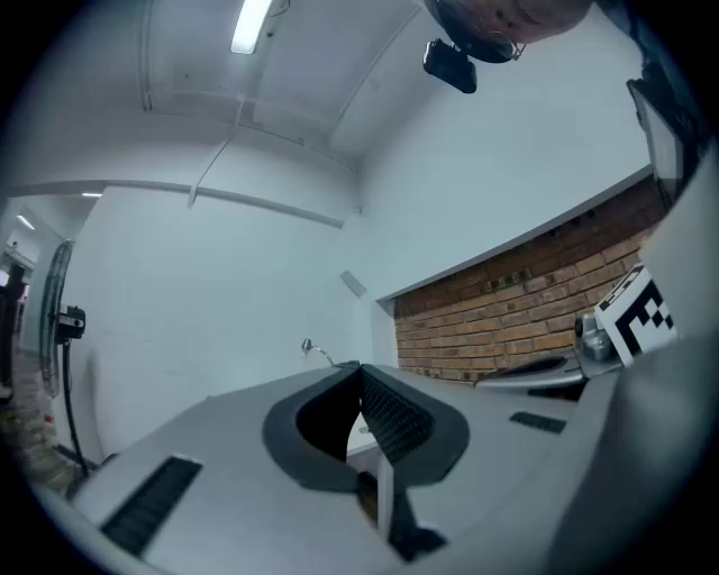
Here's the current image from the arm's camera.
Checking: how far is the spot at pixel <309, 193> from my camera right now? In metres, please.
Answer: About 1.364 metres.
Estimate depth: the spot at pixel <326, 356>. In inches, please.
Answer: 41.1 inches, roughly.
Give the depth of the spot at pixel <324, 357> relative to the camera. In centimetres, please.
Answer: I'd say 106.2 centimetres.
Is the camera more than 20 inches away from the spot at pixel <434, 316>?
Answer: yep
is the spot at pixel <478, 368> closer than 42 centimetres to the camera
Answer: nope
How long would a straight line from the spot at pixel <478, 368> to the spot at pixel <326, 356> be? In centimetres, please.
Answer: 86.6 centimetres or so.
